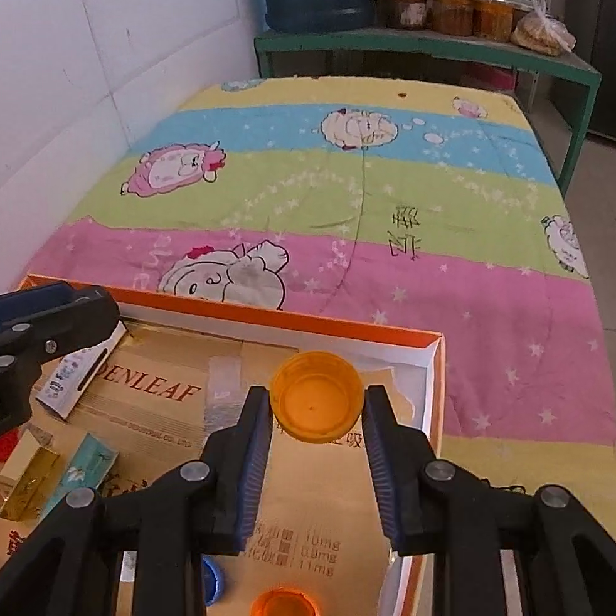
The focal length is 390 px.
**Grasp planning: width of the orange cap at x=317, y=392? Tell me briefly.**
Width-wise, the orange cap at x=317, y=392 comes in at 3 cm.

**From this vantage point, how far off is the orange cap at x=317, y=392? Tell me briefly.**
The distance between the lens and the orange cap at x=317, y=392 is 12 cm.

**Depth to the patterned quilt at x=404, y=203, please. Tell me briefly.**
Measured from the camera, the patterned quilt at x=404, y=203 is 31 cm away.

